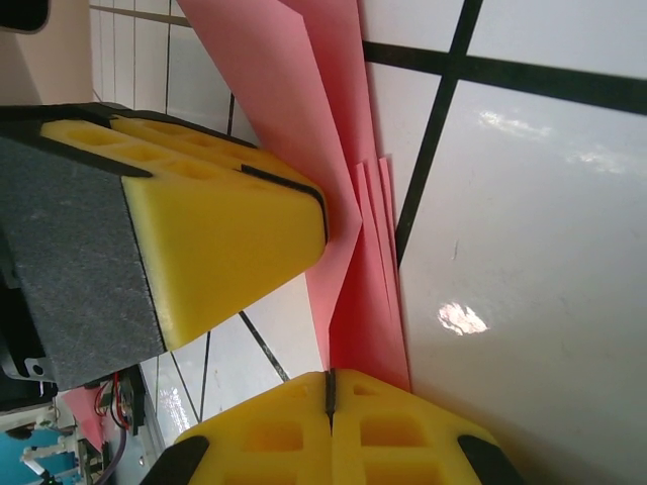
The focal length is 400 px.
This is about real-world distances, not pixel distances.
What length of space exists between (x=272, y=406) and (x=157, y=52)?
241 millimetres

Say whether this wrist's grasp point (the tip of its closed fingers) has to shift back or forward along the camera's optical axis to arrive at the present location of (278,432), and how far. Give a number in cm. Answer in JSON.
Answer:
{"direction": "back", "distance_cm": 2.1}

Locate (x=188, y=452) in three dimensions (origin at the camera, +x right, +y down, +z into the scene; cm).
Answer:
(-2.0, 3.1, 6.0)

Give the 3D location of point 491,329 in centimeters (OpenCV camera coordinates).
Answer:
(2.9, 1.4, 6.8)

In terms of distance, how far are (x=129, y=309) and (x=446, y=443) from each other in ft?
0.203

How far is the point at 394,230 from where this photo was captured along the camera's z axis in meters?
0.085

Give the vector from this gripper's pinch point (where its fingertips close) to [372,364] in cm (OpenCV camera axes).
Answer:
(0.9, -0.7, 0.0)

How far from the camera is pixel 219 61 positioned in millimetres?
114

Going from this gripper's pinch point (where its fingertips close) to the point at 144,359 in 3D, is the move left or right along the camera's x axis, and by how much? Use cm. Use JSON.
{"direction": "left", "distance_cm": 3.9}

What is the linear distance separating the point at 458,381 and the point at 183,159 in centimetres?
7.2

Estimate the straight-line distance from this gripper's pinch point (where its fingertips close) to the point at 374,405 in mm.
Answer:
22

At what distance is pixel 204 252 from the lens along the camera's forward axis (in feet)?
0.250

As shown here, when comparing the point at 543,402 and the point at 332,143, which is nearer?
the point at 543,402

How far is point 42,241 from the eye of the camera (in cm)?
7.6

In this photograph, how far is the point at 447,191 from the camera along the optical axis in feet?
0.240

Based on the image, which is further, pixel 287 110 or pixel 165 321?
pixel 287 110

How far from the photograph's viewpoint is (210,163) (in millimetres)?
90

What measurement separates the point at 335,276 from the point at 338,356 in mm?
22

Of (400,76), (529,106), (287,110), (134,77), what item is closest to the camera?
(529,106)

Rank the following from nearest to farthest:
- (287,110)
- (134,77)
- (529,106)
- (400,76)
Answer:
(529,106), (400,76), (287,110), (134,77)

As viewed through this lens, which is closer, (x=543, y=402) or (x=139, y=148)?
(x=543, y=402)

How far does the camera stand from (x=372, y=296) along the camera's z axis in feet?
0.296

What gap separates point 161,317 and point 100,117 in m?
0.063

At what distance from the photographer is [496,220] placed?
0.215 ft

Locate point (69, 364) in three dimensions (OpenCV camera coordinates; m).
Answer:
(-0.055, 0.025, 0.086)

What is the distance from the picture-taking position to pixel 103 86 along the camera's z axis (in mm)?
451

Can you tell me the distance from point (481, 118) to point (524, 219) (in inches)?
0.72
